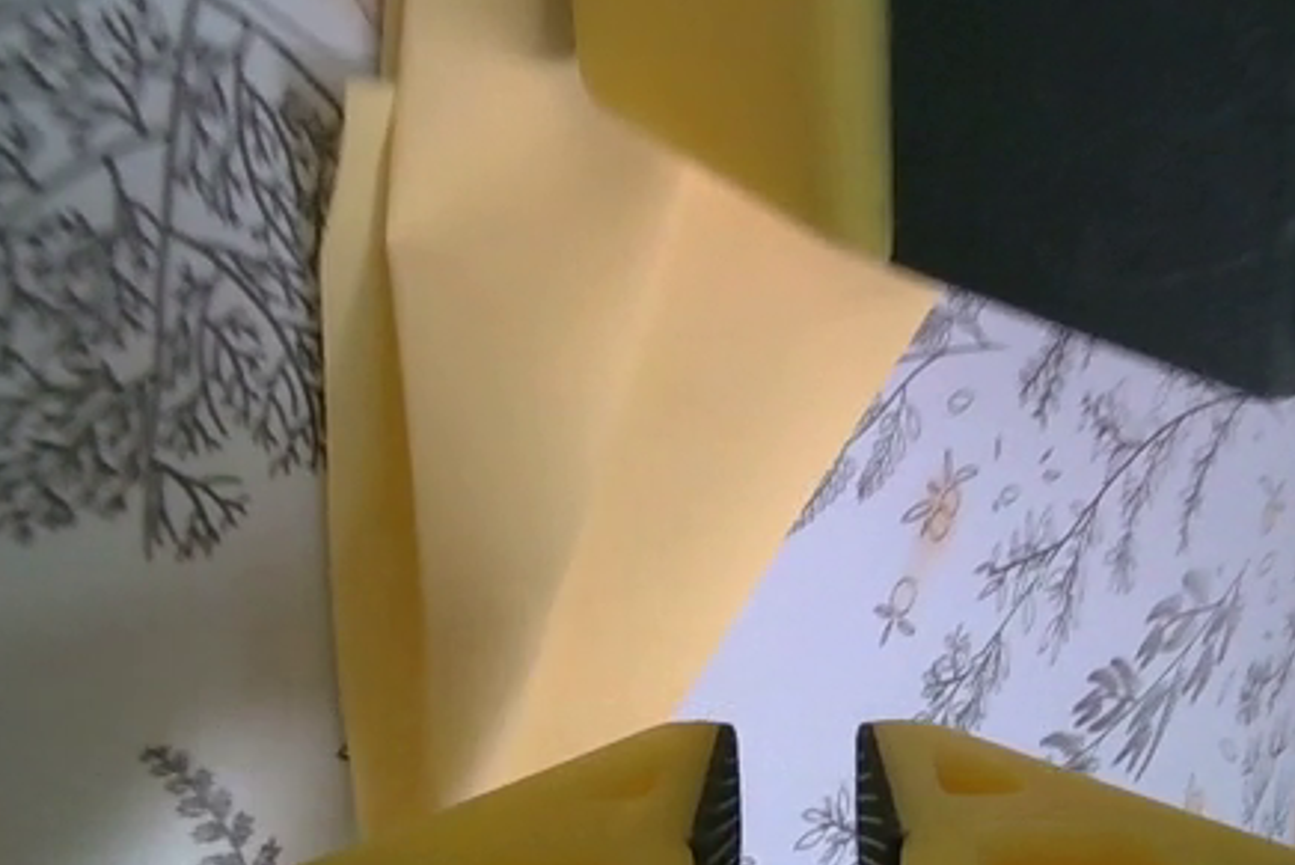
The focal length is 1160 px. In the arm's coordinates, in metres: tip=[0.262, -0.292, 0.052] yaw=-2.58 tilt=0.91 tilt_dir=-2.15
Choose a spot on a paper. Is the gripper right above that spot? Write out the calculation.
Paper: at (562, 378)
Spot straight below the gripper: (516, 659)
Offset right in the picture: about 0.007 m
Offset up in the picture: about 0.028 m
Picture right, in the arm's axes = (cos(yaw), sin(yaw)) = (cos(-2.58), sin(-2.58)) = (-0.846, -0.533)
Picture up, in the arm's axes = (-sin(yaw), cos(yaw)) = (0.533, -0.846)
Move = offset right * picture right + offset up * picture up = 0.007 * (-0.846, -0.533) + 0.028 * (0.533, -0.846) = (0.009, -0.027) m
Goal = tip + move = (0.262, -0.292) + (0.009, -0.027) = (0.271, -0.319) m
Length of the move = sqrt(0.009^2 + (-0.027)^2) = 0.028 m
Lined up (within 0.02 m)? 0.028 >= 0.02, so no
